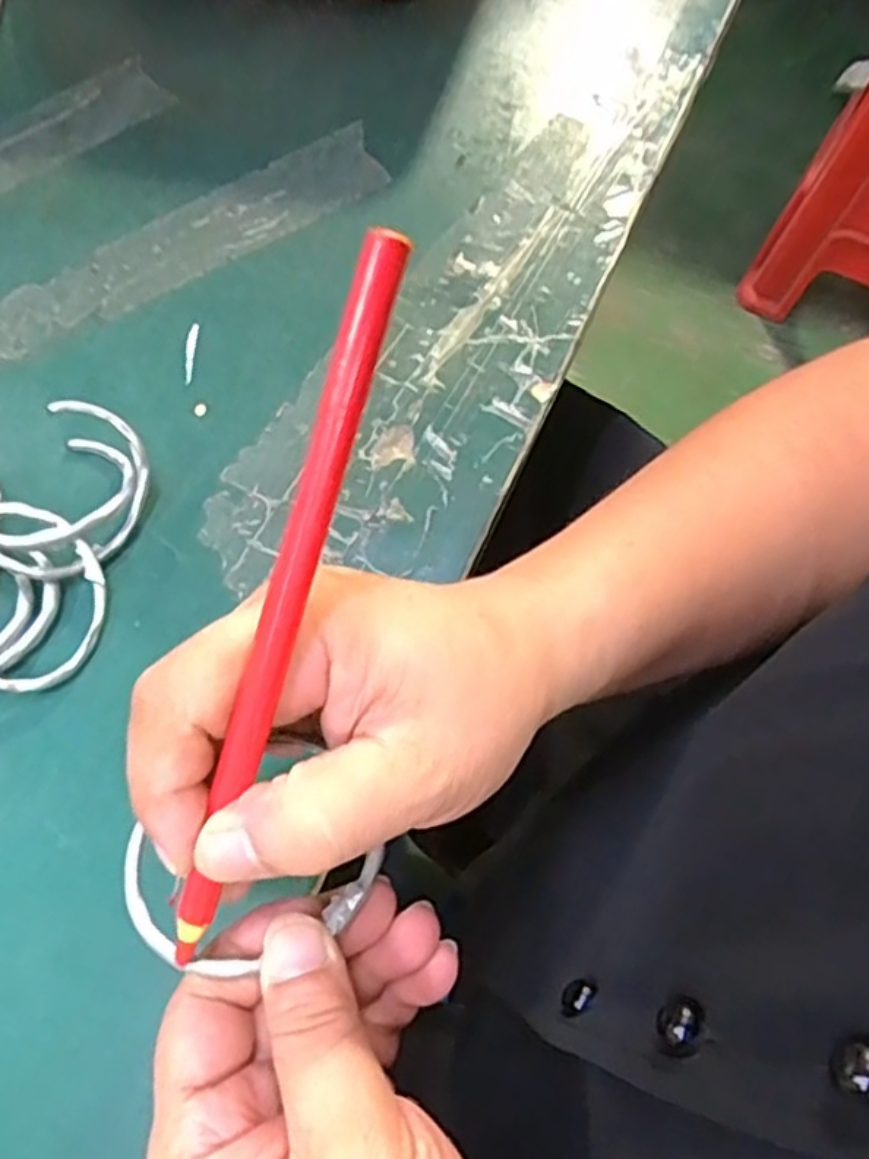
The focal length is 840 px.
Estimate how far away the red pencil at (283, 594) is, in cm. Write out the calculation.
Edges: (389, 232), (180, 961)
Real size across the view ~ 15.8 cm
Size in the image = sqrt((389 - 180)**2 + (961 - 232)**2) = 758 px
Depth = focal length * real size / size in the image = 840 * 15.8 / 758 = 17.5 cm
